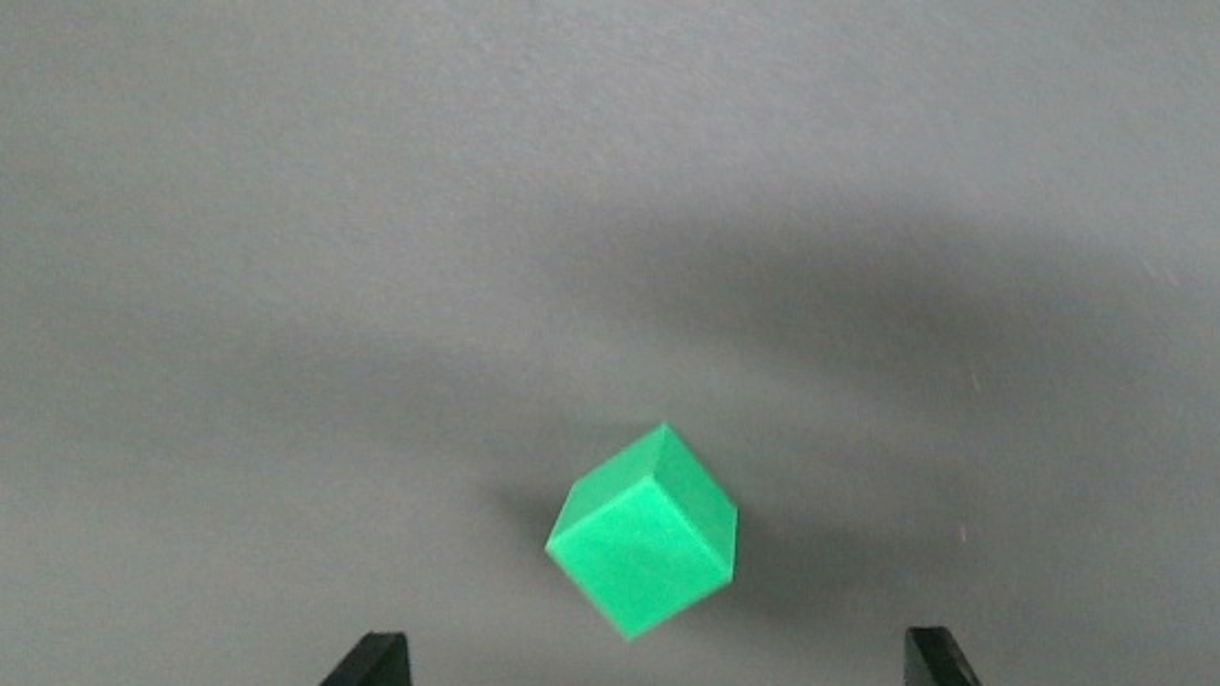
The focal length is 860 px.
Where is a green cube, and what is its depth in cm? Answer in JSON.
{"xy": [640, 532], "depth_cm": 21.4}
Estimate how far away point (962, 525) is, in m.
0.24
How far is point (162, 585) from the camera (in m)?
0.26
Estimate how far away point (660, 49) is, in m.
0.21
